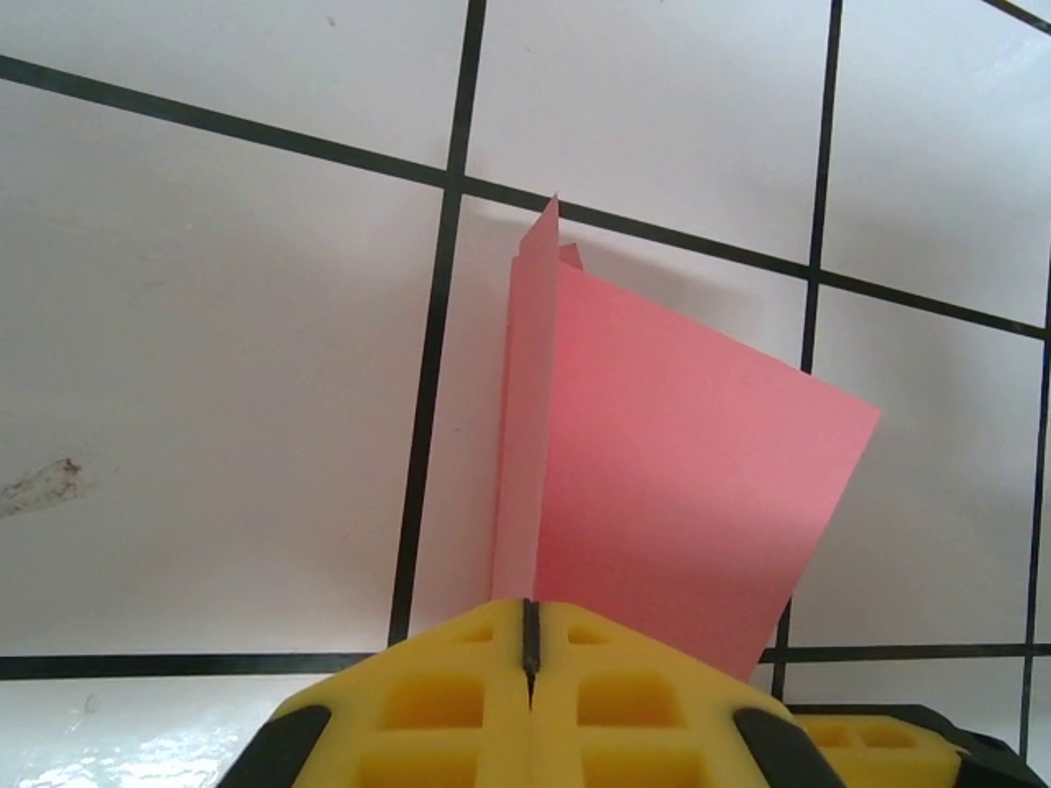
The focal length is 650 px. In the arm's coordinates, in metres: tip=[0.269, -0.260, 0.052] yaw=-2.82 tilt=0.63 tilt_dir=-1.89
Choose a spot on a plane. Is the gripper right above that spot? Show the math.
Plane: at (657, 493)
Going straight down, the gripper lands at: (444, 568)
Gap right in the image ≈ 0.039 m
Gap up in the image ≈ 0.016 m
Image right, in the arm's axes = (cos(yaw), sin(yaw)) = (cos(-2.82), sin(-2.82)) = (-0.949, -0.316)
Image up, in the arm's axes = (-sin(yaw), cos(yaw)) = (0.316, -0.949)
Move = gap right · image right + gap up · image up = 0.039 · (-0.949, -0.316) + 0.016 · (0.316, -0.949) = (-0.032, -0.028) m
New position = tip + move = (0.269, -0.260) + (-0.032, -0.028) = (0.237, -0.288) m
Length of the move = √((-0.032)² + (-0.028)²) = 0.043 m
Lined up (within 0.02 m)? 0.043 ≥ 0.02, so no
